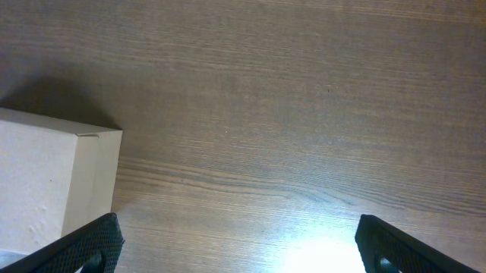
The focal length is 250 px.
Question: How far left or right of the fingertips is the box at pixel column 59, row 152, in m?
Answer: 0.191 m left.

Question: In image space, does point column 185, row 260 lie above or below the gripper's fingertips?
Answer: Below.

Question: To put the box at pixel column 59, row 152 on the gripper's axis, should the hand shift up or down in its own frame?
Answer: Down.

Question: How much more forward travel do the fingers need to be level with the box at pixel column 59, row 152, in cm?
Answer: Around 15.2 cm.

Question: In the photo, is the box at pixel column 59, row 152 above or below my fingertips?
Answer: Above.

